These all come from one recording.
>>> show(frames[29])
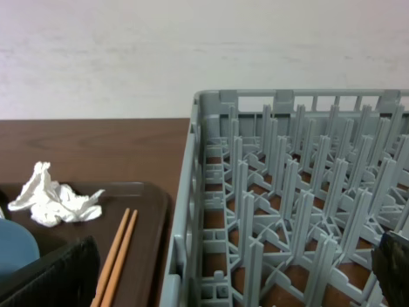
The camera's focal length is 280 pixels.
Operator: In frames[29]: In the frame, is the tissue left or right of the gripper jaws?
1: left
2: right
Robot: 1
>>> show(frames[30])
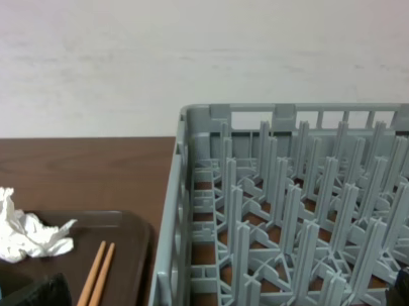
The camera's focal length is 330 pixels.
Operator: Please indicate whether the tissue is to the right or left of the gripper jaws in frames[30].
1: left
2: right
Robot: 1
